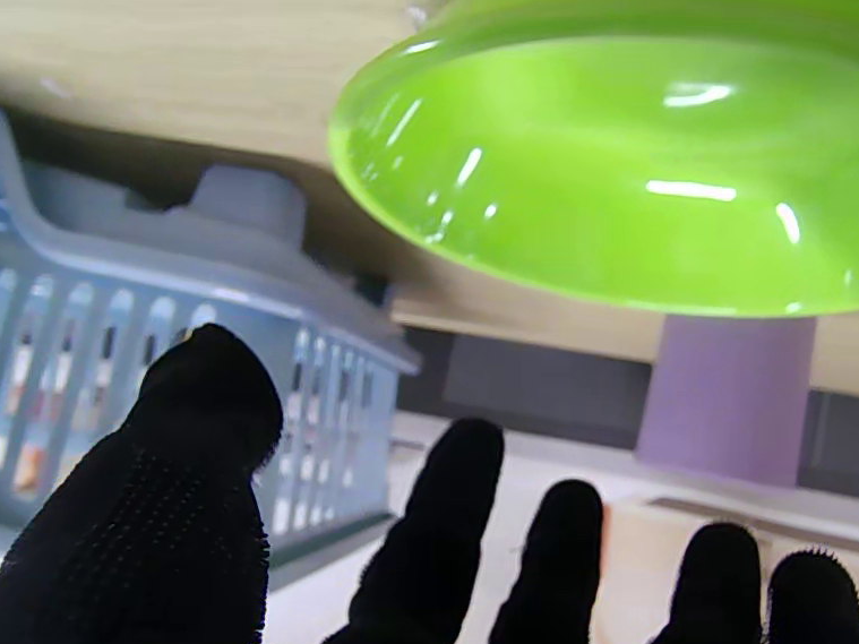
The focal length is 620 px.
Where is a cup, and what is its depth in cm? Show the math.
Position in the image: (729, 398)
Edges: (651, 381), (806, 403)
Size in pixels = sqrt((806 - 651)^2 + (403 - 381)^2) = 157 px
Actual size ≈ 6.7 cm
Depth = focal length * actual size / size in pixels = 620 * 6.7 / 157 = 26.5 cm
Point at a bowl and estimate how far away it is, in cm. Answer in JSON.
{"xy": [687, 182], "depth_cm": 19.3}
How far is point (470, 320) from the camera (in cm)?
56.9
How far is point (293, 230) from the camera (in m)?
0.304
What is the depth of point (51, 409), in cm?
27.7
